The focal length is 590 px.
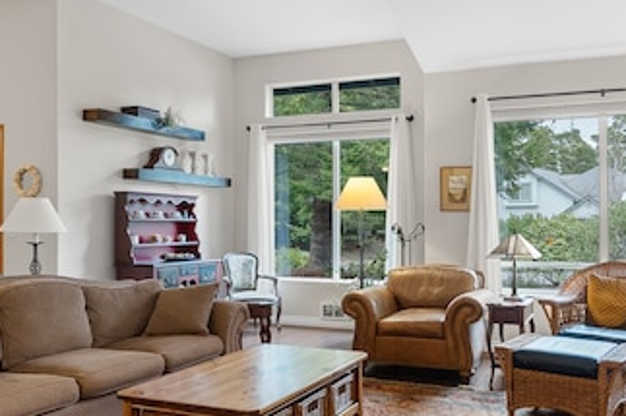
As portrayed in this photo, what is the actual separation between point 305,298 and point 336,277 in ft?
1.43

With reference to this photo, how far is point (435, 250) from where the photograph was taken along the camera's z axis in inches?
220

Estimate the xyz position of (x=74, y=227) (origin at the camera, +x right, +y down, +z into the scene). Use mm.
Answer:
(-1935, 170, 5219)

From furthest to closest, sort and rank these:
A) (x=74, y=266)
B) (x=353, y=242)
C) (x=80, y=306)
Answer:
(x=353, y=242)
(x=74, y=266)
(x=80, y=306)

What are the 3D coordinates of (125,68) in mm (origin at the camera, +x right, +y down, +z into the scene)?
(-1674, -1271, 5734)

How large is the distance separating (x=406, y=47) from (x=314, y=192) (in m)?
1.87

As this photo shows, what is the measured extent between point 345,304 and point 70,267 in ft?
7.59

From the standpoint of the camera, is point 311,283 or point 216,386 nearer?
point 216,386

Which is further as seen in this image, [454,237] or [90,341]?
[454,237]

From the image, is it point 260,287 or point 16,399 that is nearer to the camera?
point 16,399

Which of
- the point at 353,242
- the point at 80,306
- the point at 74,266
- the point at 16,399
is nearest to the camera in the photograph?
the point at 16,399

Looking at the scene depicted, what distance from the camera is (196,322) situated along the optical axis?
13.1 feet

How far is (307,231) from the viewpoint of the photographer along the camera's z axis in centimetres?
672

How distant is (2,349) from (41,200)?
1.35 metres

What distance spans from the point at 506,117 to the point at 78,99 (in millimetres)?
3733

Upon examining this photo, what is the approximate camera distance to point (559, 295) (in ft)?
14.3

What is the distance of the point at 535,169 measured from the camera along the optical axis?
522cm

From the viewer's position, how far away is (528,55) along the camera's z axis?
5071 mm

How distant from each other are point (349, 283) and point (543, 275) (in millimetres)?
2106

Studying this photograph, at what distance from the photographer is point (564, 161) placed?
5079mm

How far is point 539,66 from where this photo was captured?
16.9 ft

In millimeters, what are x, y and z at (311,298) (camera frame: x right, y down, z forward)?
(12, 1021, 6581)

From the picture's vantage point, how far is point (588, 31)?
462 cm
